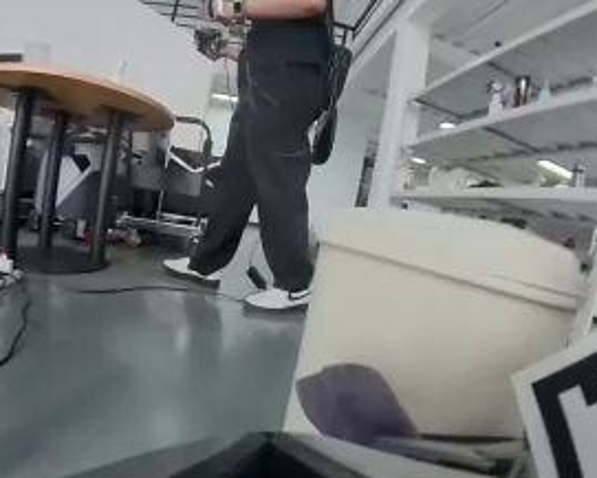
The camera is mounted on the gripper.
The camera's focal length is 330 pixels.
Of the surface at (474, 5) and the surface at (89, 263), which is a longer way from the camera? The surface at (474, 5).
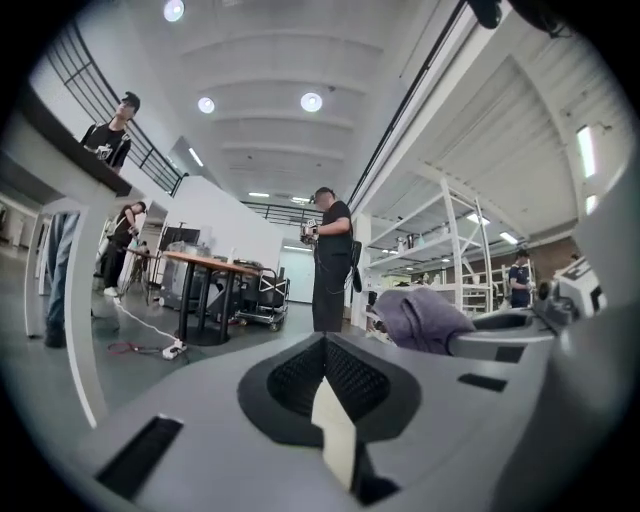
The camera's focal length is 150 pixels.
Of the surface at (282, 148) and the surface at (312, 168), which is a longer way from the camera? The surface at (312, 168).
